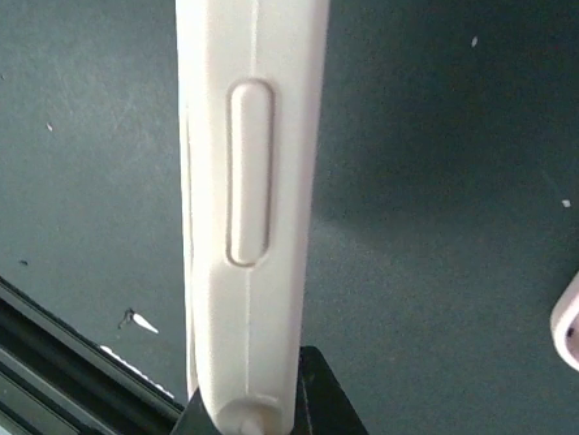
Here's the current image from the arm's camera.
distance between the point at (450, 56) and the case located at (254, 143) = 5 in
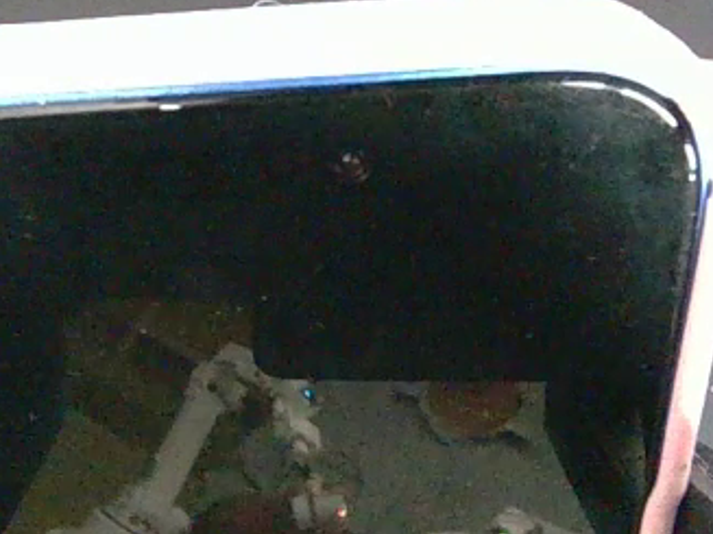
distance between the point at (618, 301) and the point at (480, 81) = 1 in
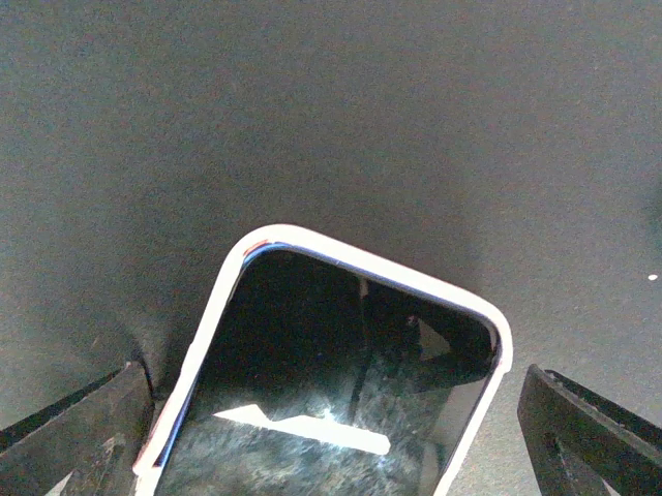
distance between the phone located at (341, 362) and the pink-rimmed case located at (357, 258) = 1 in
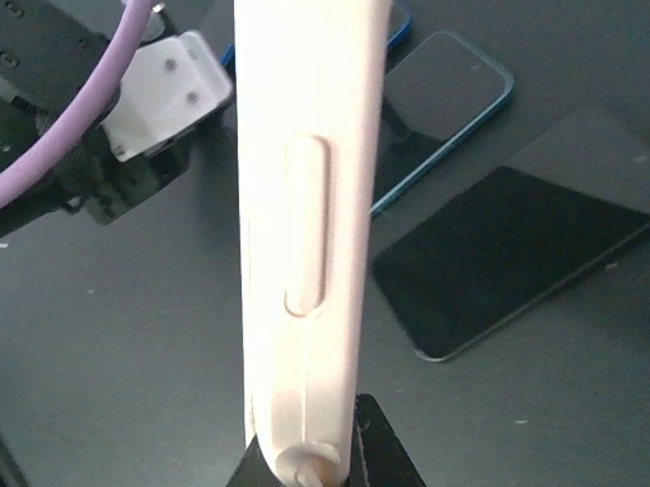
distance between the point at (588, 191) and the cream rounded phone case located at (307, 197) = 9 in
